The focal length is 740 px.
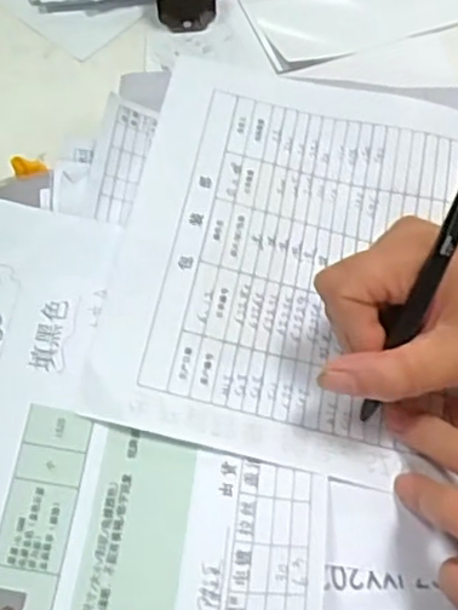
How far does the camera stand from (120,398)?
1.102ft

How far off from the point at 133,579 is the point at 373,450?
117 millimetres

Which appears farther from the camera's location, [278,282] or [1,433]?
[278,282]

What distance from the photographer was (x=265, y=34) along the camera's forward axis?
0.558 meters

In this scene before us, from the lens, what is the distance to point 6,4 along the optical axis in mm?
586

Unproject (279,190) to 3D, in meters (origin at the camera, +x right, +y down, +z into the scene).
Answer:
(0.027, -0.061, 0.388)

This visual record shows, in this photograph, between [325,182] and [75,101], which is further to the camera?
[75,101]

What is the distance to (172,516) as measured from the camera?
1.062 feet

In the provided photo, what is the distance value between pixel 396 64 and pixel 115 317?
1.063 feet

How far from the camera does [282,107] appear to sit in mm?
408

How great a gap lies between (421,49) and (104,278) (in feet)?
1.133

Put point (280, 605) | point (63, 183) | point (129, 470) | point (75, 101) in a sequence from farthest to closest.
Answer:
point (75, 101)
point (63, 183)
point (129, 470)
point (280, 605)

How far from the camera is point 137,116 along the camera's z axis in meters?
0.381

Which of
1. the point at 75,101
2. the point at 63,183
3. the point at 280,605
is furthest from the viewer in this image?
the point at 75,101

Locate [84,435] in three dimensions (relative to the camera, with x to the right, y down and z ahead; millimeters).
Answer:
(-64, 56, 332)

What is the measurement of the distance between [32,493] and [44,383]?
47 mm

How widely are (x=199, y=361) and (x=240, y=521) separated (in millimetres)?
71

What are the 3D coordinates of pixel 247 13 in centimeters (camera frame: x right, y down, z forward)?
(1.6, -23.7, 58.1)

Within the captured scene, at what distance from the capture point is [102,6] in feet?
1.914

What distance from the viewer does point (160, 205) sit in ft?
1.212

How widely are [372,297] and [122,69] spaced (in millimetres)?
343

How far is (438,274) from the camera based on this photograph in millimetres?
301
